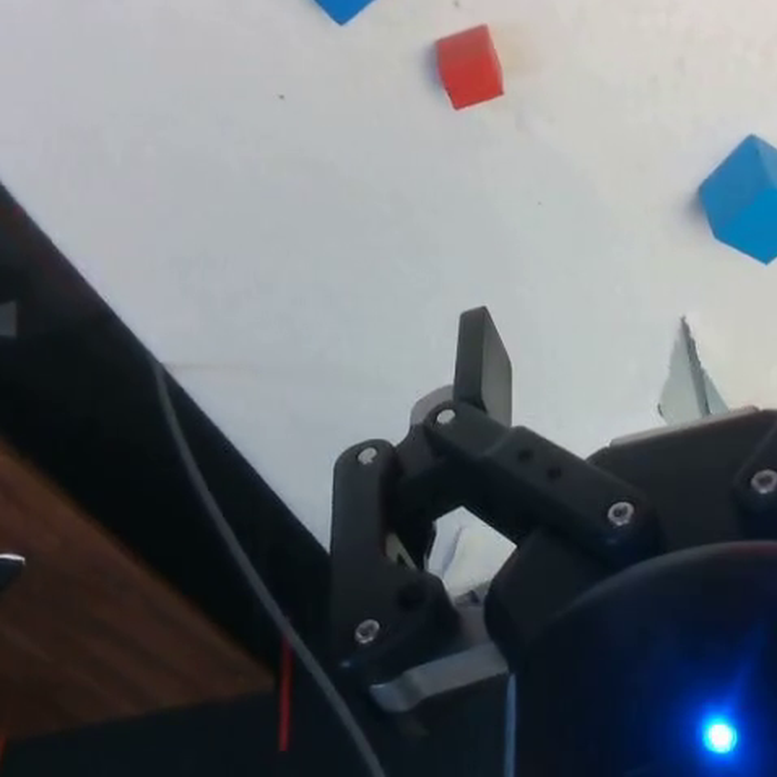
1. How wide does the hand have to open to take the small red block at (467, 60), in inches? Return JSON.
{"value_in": 1.2}
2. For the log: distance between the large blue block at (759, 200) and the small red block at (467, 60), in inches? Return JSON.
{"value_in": 7.7}
